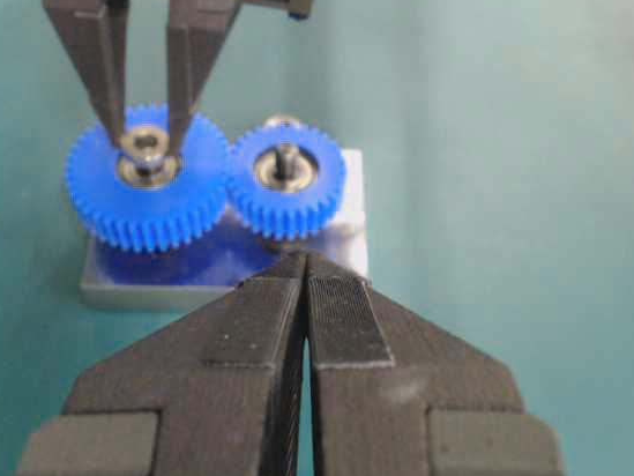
1. Can you tell if the spot at pixel (69, 349) is more than 20 centimetres away from the camera? True or false?
true
2. Can you tell if the spot at pixel (532, 253) is more than 19 centimetres away from the camera? True or false?
true
3. Can you tell if the spot at pixel (489, 164) is more than 30 centimetres away from the camera? True or false?
true
4. Can you tell if the spot at pixel (251, 116) is more than 110 centimetres away from the camera? True or false?
false
5. Can you tell if the spot at pixel (582, 254) is more than 62 centimetres away from the camera? True or false?
false
6. Can you tell if the spot at pixel (616, 317) is more than 30 centimetres away from the camera? True or false?
true
7. The spot at pixel (69, 349) and the spot at pixel (616, 317): distance? A rough figure will do.
approximately 29 centimetres
